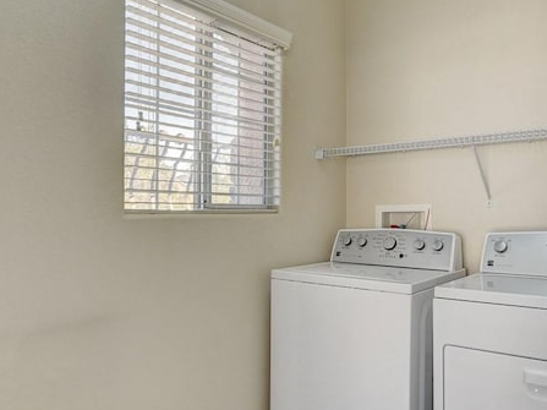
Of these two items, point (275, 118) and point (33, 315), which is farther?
point (275, 118)

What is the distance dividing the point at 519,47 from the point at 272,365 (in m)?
1.78

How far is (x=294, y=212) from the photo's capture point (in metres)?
2.26

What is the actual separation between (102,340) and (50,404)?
8.8 inches

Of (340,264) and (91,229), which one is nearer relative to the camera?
(91,229)

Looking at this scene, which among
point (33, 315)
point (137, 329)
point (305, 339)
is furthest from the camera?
point (305, 339)

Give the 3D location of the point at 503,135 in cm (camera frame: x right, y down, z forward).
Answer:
(98, -30, 197)

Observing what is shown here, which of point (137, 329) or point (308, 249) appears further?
point (308, 249)

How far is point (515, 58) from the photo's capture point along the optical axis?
2079 millimetres

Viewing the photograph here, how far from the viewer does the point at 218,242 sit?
1.88 m

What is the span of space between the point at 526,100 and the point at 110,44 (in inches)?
67.9

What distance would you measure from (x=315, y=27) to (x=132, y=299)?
1.64 meters

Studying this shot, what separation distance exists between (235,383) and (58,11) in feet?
4.98

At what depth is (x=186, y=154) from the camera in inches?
71.9

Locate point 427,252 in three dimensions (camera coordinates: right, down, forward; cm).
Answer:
(70, 22, 211)

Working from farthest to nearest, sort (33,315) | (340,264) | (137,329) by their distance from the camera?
(340,264) → (137,329) → (33,315)

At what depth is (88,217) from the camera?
1.49m

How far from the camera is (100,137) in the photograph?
1.52m

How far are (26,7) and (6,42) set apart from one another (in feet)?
0.41

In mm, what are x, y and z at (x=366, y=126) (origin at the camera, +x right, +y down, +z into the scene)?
(509, -428, 2551)

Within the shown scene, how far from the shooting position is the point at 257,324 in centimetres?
205

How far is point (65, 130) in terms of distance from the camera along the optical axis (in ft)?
4.71

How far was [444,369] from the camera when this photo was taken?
5.14 ft
